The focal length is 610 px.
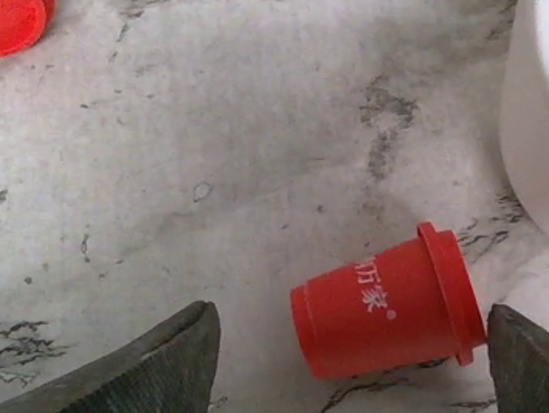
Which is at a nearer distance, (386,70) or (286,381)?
(286,381)

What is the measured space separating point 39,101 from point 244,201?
6.7 cm

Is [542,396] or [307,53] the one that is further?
[307,53]

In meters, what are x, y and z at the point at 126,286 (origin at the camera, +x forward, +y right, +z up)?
(0.171, -0.040, -0.022)

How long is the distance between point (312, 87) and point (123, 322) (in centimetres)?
8.6

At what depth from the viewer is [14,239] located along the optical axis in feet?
0.580

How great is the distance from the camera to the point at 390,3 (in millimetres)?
192

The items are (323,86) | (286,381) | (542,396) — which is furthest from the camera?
(323,86)

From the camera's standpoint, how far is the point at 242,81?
187mm

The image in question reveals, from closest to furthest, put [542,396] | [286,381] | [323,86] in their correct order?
[542,396] < [286,381] < [323,86]

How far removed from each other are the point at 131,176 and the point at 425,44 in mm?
97

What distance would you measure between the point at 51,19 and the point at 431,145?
120mm

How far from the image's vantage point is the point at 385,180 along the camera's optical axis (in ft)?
0.577

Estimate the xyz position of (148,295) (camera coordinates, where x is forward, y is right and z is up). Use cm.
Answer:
(17.0, -3.4, -2.4)

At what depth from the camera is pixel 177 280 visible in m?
0.171

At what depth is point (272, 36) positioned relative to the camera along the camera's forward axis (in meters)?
0.191

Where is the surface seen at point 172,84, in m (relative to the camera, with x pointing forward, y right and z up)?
(0.188, -0.029, 0.036)

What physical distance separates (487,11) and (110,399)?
162mm

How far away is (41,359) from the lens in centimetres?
16.7

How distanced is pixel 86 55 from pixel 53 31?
0.041 feet

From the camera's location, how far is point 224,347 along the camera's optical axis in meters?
0.165

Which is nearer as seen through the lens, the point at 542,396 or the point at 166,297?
the point at 542,396

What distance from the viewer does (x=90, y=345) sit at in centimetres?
16.7
